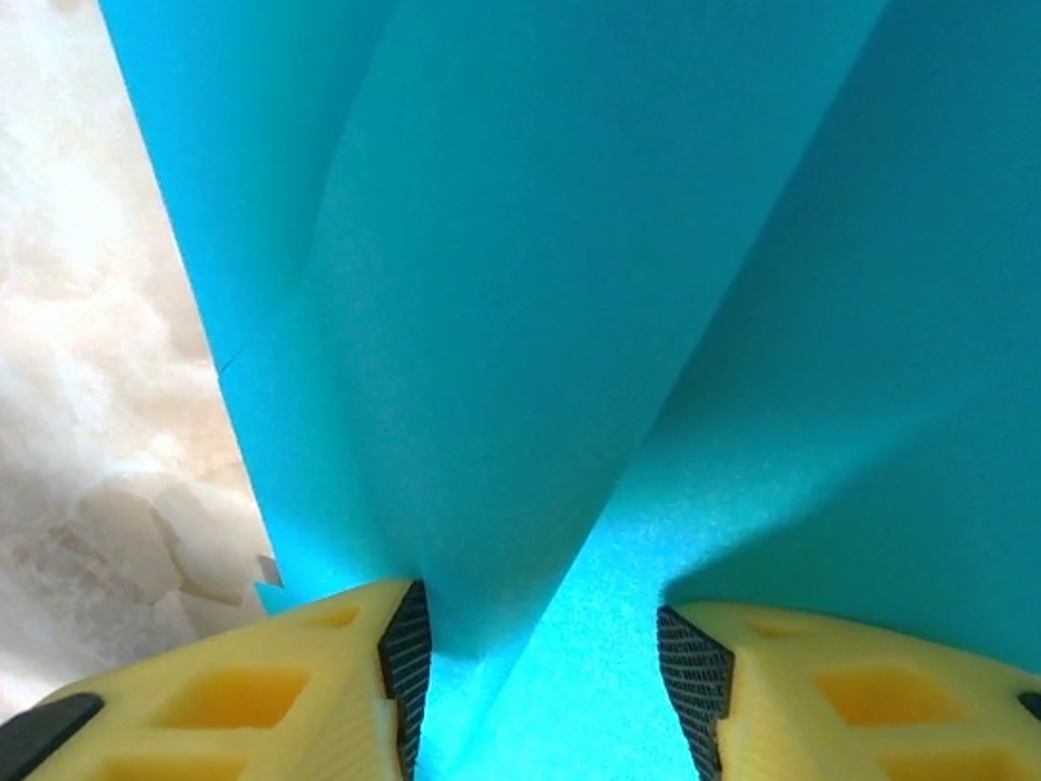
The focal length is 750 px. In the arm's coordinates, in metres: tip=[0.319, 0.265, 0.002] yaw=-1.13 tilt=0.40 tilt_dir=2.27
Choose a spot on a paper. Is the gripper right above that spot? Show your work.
Paper: pixel (577, 247)
Spot straight below the gripper: (563, 614)
Error right in the picture ≈ 0.002 m
Error up in the picture ≈ 0.050 m
Picture right, in the arm's axes = (cos(yaw), sin(yaw)) = (cos(-1.13), sin(-1.13)) = (0.427, -0.904)
Picture up, in the arm's axes = (-sin(yaw), cos(yaw)) = (0.904, 0.427)
Move = error right × picture right + error up × picture up = 0.002 × (0.427, -0.904) + 0.050 × (0.904, 0.427) = (0.046, 0.020) m
Goal = tip + move = (0.319, 0.265) + (0.046, 0.020) = (0.365, 0.285) m
Distance to move = √(0.046² + 0.020²) = 0.050 m
Lined up (within 0.02 m)? 0.050 ≥ 0.02, so no
